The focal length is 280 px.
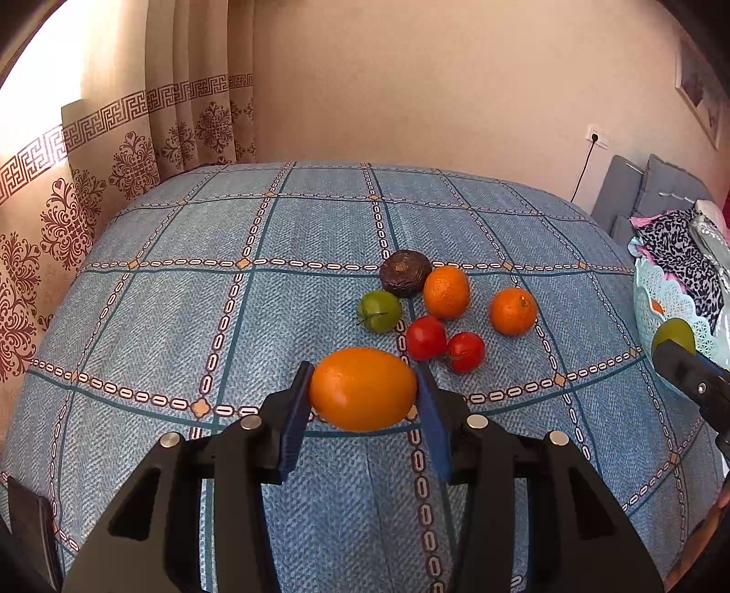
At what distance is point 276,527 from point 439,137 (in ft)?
3.885

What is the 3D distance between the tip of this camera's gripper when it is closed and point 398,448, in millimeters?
54

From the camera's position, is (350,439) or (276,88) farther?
(276,88)

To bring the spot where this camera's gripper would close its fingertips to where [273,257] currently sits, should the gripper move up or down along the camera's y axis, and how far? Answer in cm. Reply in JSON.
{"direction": "up", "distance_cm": 7.1}

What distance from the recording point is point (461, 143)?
961 millimetres

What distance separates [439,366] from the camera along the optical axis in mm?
180

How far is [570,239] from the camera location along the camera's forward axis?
0.310 meters

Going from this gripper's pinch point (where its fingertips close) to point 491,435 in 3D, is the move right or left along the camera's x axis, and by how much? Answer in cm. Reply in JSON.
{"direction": "right", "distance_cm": 3.8}

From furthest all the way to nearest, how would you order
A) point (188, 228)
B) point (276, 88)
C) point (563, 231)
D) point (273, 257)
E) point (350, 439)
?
point (276, 88) > point (563, 231) > point (188, 228) > point (273, 257) > point (350, 439)

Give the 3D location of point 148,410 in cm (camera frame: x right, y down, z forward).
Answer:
(-13.5, 7.0, 12.9)

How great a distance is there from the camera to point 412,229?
28.5 centimetres

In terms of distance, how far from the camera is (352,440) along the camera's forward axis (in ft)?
0.467

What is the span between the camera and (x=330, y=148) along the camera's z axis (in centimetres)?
97.5

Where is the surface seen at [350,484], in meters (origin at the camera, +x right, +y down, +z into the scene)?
(-0.006, 0.097, 0.124)

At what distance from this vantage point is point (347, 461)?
133 millimetres

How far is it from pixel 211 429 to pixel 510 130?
1302 millimetres

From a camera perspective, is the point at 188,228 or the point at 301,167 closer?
the point at 188,228

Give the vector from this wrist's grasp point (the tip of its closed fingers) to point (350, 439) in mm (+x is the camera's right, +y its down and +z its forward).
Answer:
(-6, 43, 12)

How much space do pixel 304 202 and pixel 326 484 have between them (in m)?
0.280

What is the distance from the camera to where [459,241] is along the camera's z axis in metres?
0.280

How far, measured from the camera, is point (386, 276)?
0.714ft

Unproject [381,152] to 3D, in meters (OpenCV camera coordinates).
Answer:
(0.079, -0.577, 0.994)

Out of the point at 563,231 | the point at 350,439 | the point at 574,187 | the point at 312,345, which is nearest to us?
the point at 350,439

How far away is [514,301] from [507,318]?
0.046 feet

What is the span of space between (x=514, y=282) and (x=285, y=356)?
0.218 meters

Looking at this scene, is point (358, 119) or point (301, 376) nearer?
point (301, 376)

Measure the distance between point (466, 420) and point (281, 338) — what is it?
135 millimetres
